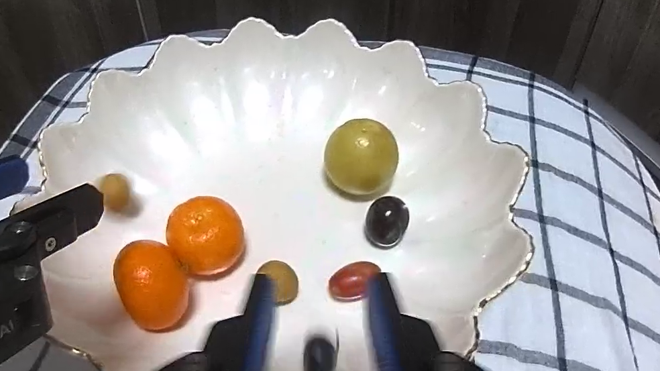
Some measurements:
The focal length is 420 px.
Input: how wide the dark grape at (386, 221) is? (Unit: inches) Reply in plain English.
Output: The width across the dark grape at (386, 221) works out to 1.0 in.
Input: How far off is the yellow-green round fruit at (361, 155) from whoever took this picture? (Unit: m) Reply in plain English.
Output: The yellow-green round fruit at (361, 155) appears at a camera distance of 0.243 m.
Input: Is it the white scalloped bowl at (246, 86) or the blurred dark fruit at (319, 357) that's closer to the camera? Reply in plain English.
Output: Looking at the white scalloped bowl at (246, 86) and the blurred dark fruit at (319, 357), what sits nearer the lens is the blurred dark fruit.
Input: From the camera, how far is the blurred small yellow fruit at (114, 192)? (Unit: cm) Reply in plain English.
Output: The range from the camera to the blurred small yellow fruit at (114, 192) is 23.5 cm.
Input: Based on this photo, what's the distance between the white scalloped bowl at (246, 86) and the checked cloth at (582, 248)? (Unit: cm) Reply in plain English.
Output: The estimated distance from the checked cloth at (582, 248) to the white scalloped bowl at (246, 86) is 27.1 cm.
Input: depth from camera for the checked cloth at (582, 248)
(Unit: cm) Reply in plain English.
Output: The checked cloth at (582, 248) has a depth from the camera of 23.9 cm.
